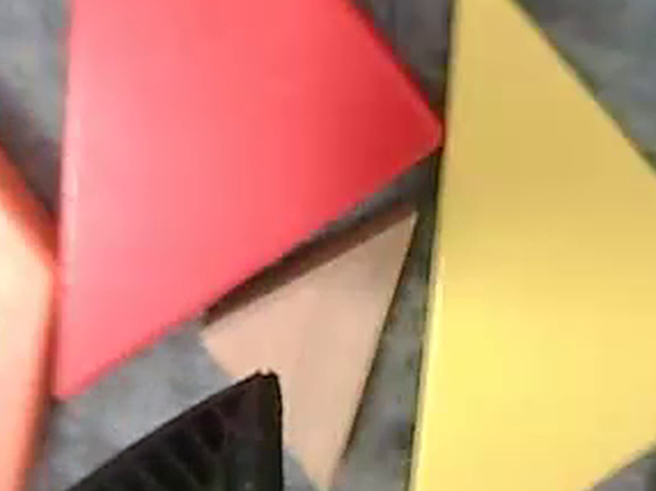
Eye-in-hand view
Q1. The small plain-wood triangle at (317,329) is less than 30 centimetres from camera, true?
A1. yes

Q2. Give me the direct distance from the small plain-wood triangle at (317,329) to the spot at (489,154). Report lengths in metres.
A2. 0.036 metres or so.

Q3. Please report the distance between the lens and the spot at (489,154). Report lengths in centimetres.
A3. Estimated at 13.0 centimetres.

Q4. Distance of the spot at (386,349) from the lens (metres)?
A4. That's 0.148 metres.

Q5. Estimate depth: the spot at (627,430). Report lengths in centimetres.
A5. Looks like 14.4 centimetres.

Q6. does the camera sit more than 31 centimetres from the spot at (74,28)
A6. no

